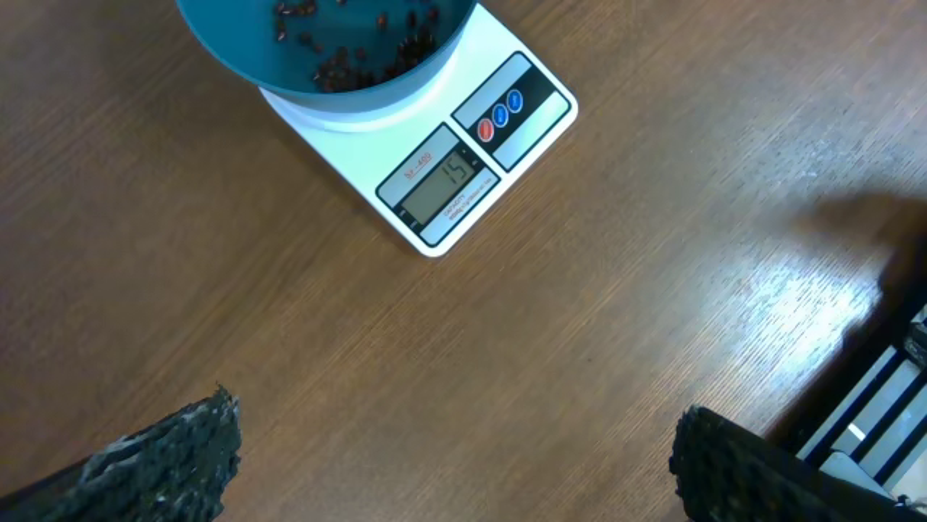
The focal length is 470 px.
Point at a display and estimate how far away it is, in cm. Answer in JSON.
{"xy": [452, 174], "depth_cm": 31.8}
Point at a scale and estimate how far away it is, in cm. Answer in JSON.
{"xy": [432, 152], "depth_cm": 31.7}
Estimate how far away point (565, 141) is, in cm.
34.1
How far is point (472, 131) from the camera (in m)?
0.32
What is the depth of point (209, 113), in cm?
33.8
